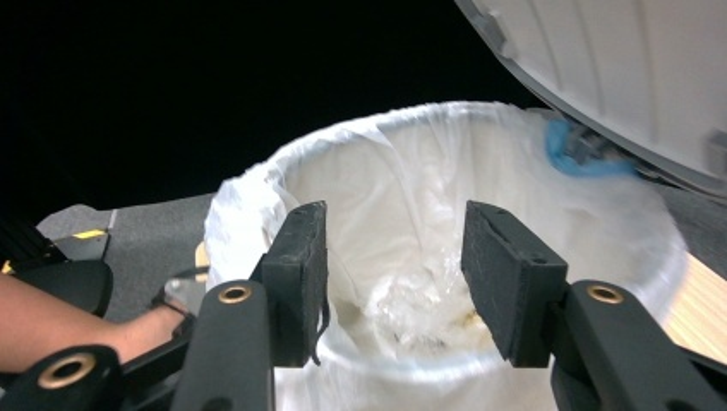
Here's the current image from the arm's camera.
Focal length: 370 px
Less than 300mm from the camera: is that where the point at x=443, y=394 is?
yes
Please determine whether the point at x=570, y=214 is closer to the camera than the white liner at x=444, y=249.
yes
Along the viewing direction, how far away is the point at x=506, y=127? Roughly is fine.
263mm
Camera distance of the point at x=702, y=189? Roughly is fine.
164mm
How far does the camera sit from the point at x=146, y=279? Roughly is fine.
1366mm
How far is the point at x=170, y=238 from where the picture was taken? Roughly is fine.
1506mm
